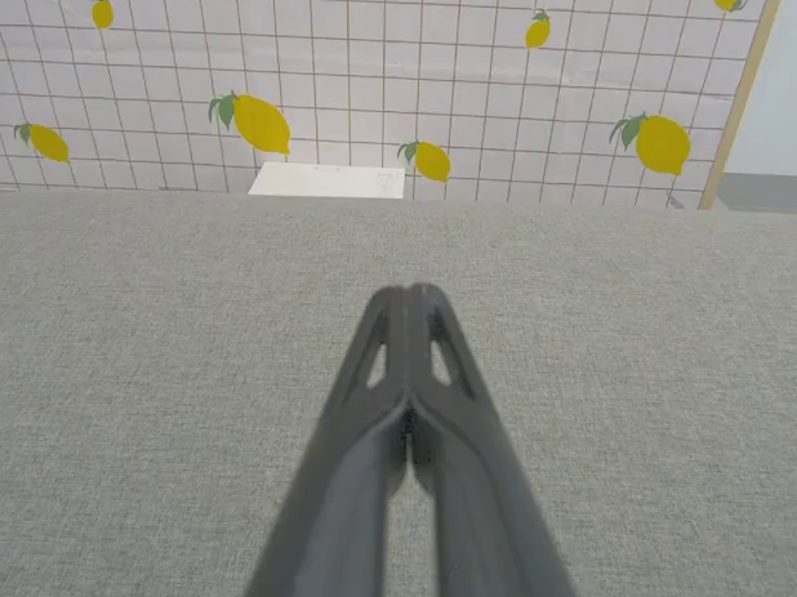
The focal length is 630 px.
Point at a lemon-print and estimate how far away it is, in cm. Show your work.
Position in the image: (263, 127)
Edge pixels: (220, 96), (288, 143)
Span in pixels = sqrt((288 - 220)^2 + (143 - 96)^2) = 83 px
Physical span ≈ 12.0 cm
Distance = focal length * physical span / span in pixels = 630 * 12.0 / 83 = 91.1 cm
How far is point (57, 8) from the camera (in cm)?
87.1
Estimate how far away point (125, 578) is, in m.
0.214
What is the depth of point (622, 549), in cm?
22.1
